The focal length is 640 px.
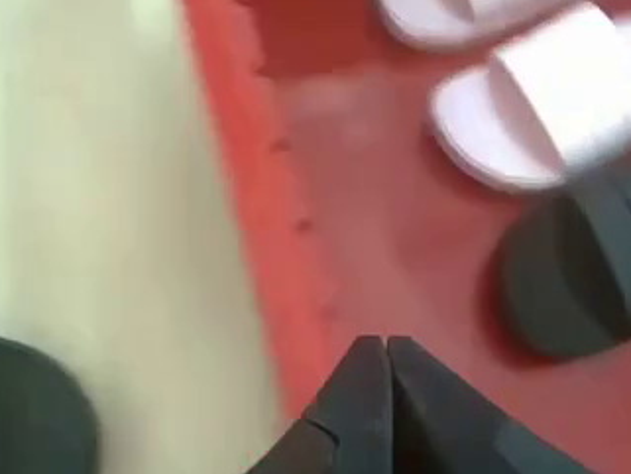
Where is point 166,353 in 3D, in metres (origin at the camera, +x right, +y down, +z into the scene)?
(-0.090, 0.070, 0.385)

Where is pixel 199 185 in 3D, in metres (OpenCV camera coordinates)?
(-0.076, -0.033, 0.424)

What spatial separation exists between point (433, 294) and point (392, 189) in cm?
7.5

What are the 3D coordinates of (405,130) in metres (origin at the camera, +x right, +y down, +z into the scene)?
(0.063, -0.073, 0.443)

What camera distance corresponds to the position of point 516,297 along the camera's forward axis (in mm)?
374

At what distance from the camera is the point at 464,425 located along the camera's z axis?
7.2 cm

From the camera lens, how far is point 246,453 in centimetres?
36.9

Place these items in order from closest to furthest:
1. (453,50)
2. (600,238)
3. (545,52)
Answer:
(600,238), (545,52), (453,50)

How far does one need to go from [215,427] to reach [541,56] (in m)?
0.301

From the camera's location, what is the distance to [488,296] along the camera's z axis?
1.336 ft

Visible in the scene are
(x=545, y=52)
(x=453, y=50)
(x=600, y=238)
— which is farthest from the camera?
(x=453, y=50)

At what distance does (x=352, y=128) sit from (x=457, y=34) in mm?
95

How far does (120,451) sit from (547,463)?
34.4cm

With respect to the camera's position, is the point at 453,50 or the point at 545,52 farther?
the point at 453,50

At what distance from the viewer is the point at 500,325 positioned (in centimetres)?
40.1

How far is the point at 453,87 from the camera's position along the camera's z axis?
41.6 centimetres

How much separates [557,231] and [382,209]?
0.111 meters

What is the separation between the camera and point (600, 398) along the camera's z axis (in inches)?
15.28

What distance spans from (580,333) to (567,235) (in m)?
0.059

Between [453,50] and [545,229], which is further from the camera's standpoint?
[453,50]

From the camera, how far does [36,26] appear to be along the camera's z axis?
0.452 m

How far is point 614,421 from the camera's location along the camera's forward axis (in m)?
0.383

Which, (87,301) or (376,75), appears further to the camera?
(376,75)
